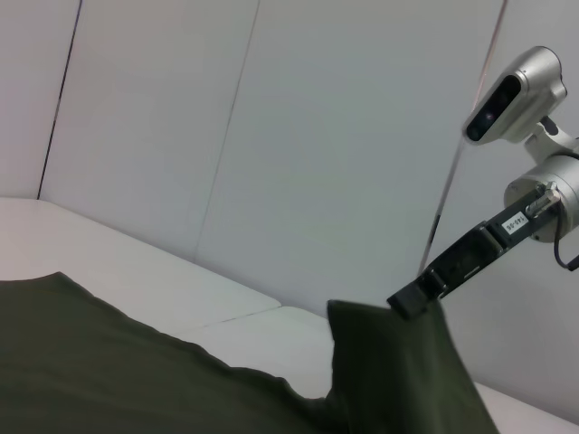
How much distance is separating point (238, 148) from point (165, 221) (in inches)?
7.87

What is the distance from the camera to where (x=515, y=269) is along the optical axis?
759 mm

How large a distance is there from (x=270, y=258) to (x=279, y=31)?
378 millimetres

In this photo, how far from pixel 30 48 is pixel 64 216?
317mm

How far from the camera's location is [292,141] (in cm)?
90.5

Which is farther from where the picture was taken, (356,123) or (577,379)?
(356,123)

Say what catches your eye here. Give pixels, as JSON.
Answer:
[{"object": "shirt", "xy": [398, 371]}]

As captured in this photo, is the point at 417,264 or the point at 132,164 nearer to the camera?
the point at 417,264

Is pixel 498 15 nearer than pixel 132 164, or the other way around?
pixel 498 15

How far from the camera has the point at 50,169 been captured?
113.0 cm

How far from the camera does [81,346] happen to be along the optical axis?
0.53 metres

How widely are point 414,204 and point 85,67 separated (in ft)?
2.31

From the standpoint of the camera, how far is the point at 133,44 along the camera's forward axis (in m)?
1.05

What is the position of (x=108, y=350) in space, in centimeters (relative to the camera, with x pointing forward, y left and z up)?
(53.2, 16.8, -12.4)

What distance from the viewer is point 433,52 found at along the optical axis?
807 mm

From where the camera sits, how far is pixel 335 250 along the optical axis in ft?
2.86

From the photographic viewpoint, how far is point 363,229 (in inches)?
33.52

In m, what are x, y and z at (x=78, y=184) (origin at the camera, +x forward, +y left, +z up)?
(1.104, 0.408, 0.072)
